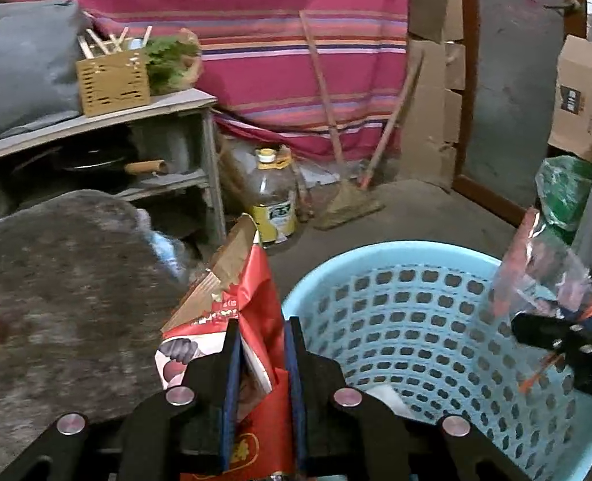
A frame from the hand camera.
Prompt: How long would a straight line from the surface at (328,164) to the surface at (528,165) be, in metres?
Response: 0.860 metres

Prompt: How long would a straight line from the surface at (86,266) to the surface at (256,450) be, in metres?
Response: 0.271 metres

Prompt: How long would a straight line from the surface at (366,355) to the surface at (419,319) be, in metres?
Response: 0.067 metres

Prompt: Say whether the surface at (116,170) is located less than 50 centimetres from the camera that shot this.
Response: no

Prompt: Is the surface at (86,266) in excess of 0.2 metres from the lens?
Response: yes

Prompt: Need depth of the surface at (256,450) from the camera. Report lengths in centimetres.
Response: 8.1 centimetres

